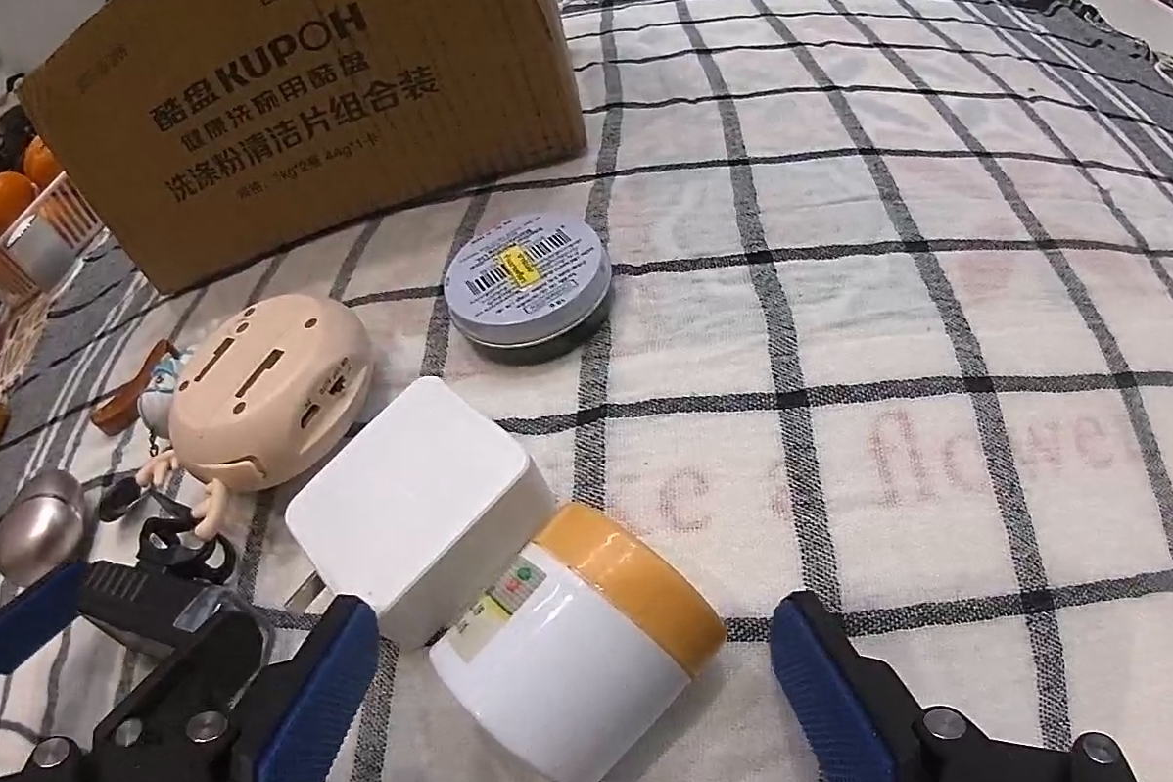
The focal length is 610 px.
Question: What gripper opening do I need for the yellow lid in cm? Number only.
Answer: 1.1

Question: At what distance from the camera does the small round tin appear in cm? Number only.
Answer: 16.5

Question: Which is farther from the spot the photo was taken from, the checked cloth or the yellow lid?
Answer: checked cloth

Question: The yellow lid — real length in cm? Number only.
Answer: 3.6

